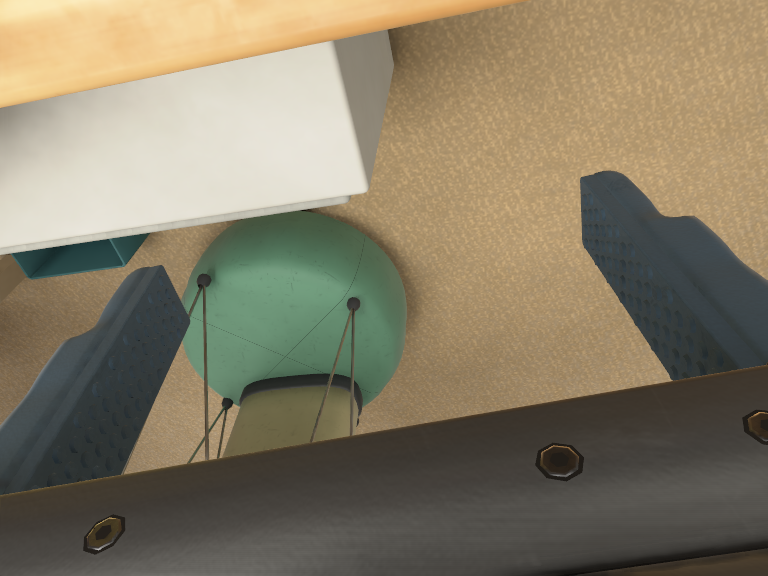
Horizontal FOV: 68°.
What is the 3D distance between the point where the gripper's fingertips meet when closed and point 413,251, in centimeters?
119.5

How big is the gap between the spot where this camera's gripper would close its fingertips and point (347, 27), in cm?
26.2

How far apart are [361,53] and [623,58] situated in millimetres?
583

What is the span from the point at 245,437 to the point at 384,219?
0.57m

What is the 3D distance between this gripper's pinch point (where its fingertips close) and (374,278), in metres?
1.07

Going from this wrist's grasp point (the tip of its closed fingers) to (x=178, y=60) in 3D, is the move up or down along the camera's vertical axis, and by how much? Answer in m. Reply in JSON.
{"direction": "up", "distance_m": 0.144}

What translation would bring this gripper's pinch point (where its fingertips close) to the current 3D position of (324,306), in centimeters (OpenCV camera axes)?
(-12.1, 4.8, 103.0)

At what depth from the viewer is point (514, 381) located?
62.21 inches

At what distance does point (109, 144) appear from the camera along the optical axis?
663mm

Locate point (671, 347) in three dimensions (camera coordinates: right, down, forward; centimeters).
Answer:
(5.3, 1.1, 10.3)

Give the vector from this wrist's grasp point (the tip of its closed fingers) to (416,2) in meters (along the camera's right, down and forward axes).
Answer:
(0.023, -0.167, 0.196)

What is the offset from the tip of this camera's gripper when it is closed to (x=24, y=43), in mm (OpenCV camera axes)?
(-239, -156, 229)

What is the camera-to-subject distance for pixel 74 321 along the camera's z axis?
5.131 feet

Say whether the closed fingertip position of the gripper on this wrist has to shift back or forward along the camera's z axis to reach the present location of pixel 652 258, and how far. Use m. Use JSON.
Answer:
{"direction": "back", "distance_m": 0.047}

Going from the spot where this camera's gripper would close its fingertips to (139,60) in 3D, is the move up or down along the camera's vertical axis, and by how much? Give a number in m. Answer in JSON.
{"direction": "up", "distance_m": 0.145}

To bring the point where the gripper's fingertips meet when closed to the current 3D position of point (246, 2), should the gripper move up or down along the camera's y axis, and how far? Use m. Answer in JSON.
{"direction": "up", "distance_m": 0.171}

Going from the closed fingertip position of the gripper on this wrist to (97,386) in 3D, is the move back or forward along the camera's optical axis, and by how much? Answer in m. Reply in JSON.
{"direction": "back", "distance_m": 0.038}

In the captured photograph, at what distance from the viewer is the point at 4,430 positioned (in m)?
0.10

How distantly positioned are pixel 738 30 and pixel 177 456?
6.268 feet

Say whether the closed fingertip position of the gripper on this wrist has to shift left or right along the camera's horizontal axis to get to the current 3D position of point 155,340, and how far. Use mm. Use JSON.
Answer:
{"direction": "left", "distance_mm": 53}
